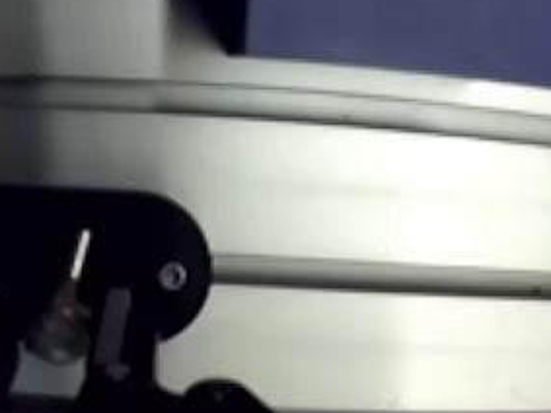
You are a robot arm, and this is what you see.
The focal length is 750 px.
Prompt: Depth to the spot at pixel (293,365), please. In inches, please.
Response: Somewhere near 9.1 inches.

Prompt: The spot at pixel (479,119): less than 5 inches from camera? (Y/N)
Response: N

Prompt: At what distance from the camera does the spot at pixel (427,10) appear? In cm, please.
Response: Approximately 14.5 centimetres.

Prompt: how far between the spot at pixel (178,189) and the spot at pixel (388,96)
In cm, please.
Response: approx 6.9 centimetres

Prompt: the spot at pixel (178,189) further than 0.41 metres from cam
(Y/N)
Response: N

